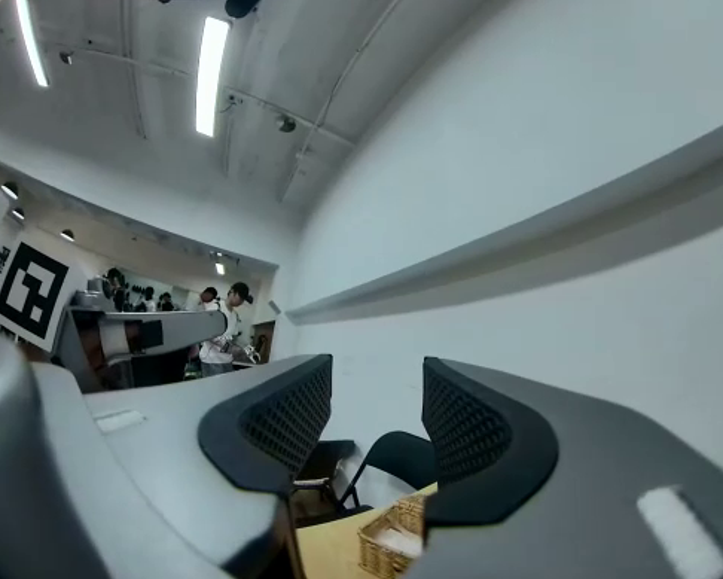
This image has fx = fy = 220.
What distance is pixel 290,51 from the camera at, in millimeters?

about 1214 mm

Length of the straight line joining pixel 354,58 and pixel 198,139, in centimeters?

about 271.7 cm

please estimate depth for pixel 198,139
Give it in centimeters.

about 240.5 cm

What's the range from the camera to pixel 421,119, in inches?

about 40.1 in

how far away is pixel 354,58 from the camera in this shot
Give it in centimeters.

about 107.0 cm

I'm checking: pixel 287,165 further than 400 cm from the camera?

no

